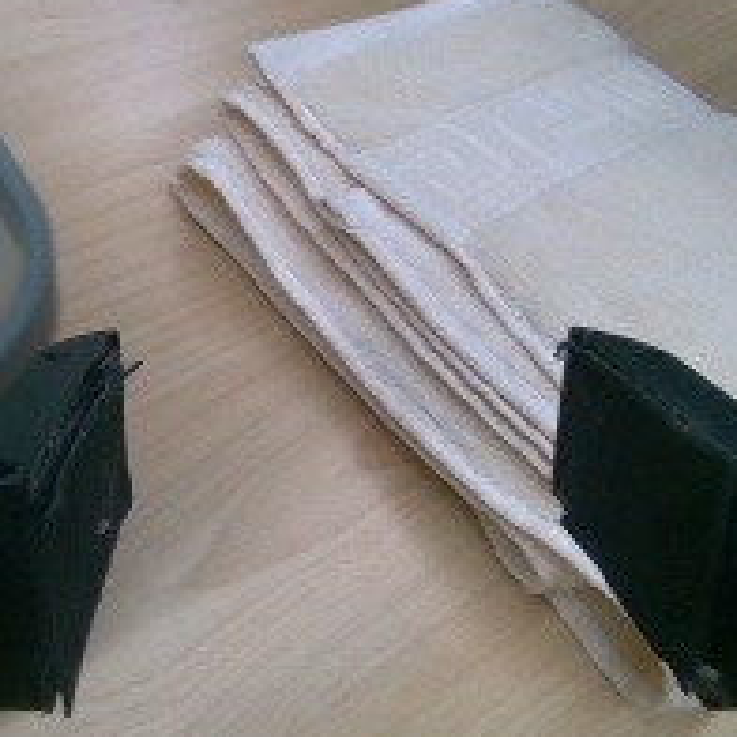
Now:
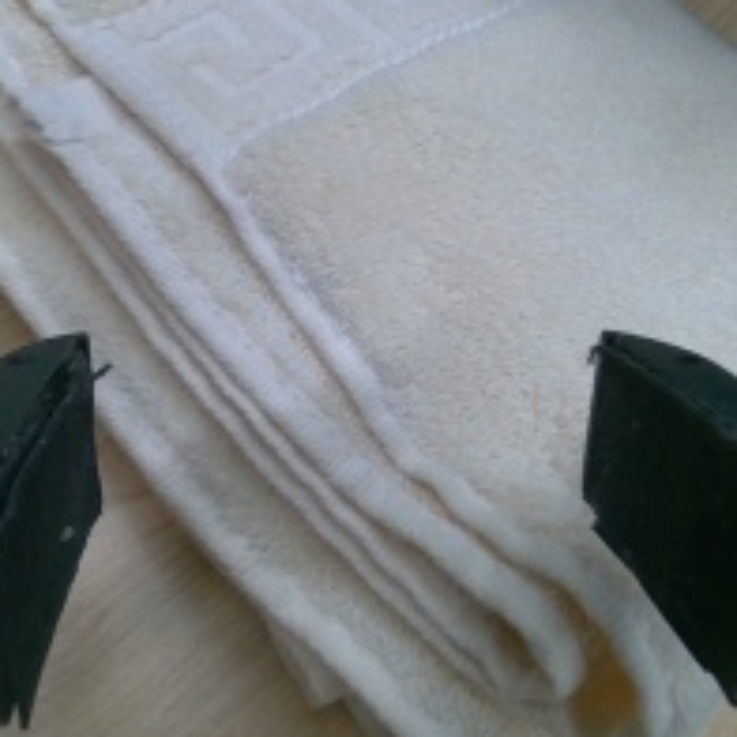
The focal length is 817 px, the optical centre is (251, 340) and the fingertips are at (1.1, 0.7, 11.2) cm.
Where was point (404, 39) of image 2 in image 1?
[570, 162]
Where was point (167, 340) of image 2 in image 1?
[428, 352]
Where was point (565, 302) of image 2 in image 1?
[695, 332]
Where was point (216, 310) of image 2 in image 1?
[463, 331]
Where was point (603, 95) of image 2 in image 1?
[713, 198]
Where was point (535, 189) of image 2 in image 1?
[669, 260]
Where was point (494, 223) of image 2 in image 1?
[643, 281]
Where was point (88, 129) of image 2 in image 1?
[368, 220]
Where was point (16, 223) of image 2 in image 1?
[316, 280]
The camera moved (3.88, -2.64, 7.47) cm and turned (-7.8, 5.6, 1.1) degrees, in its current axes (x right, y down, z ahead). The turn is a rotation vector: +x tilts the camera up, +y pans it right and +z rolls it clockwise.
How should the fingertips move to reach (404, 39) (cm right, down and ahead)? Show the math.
Match in image 1: (570, 162)
Lens distortion: small
Corrected for the turn = (570, 162) rotated by (7.8, -5.6, -1.1) degrees = (487, 44)
Disparity in x = 487 − 404 = 83 px
Pixels from centre = 487 − 251 = 236 px
Depth = (focal length × move right − pixels from centre × move ahead) / disparity = (817 × 3.88 − 236 × 7.47) / 83 = (3169.96 − 1762.92) / 83 = 1407.04 / 83 = 17.0 cm
Right of the camera = (x − centre x) × depth / focal length = (404 − 251) × 17.0 / 817 = 3.2 cm
Down from the camera = (y − centre y) × depth / focal length = (39 − 340) × 17.0 / 817 = -6.3 cm
Offset = (right, down, depth) − fingertips = (3.2, -6.3, 17.0) − (1.1, 0.7, 11.2) = (2.1, -7.0, 5.8) cm
If I closed now, would that point be between the fingertips? no
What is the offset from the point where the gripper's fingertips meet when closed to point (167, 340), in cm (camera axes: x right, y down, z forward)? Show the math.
Match in image 1: (428, 352)
Lens distortion: small
Corrected for the turn = (428, 352) rotated by (7.8, -5.6, -1.1) degrees = (346, 238)
Disparity in x = 346 − 167 = 179 px
Pixels from centre = 346 − 251 = 95 px
Depth = (focal length × move right − pixels from centre × move ahead) / disparity = (817 × 3.88 − 95 × 7.47) / 179 = (3169.96 − 709.65) / 179 = 2460.31 / 179 = 13.7 cm
Right of the camera = (x − centre x) × depth / focal length = (167 − 251) × 13.7 / 817 = -1.4 cm
Down from the camera = (y − centre y) × depth / focal length = (340 − 340) × 13.7 / 817 = 0.0 cm
Offset = (right, down, depth) − fingertips = (-1.4, 0.0, 13.7) − (1.1, 0.7, 11.2) = (-2.5, -0.7, 2.5) cm
If I closed now, would that point be between the fingertips? no
